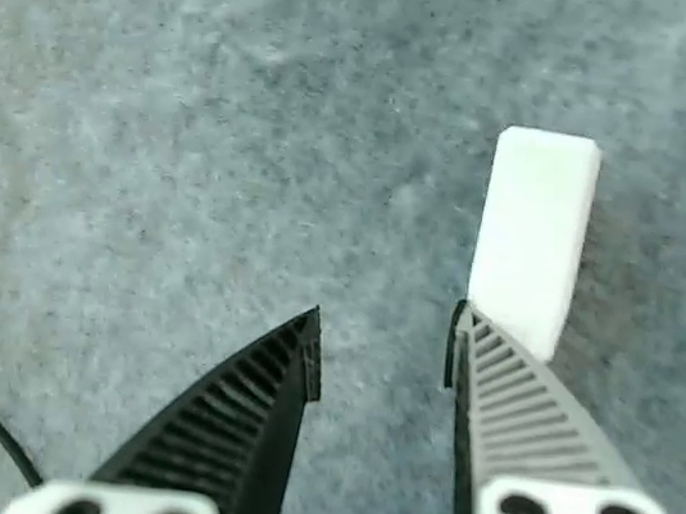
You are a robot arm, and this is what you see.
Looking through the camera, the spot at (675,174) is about 5.2 inches away.
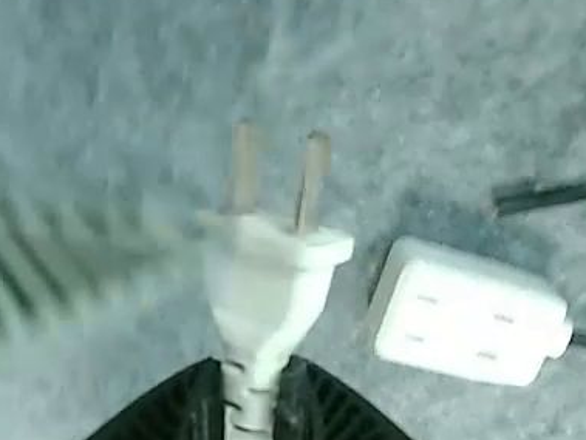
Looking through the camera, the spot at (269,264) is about 4.9 inches away.
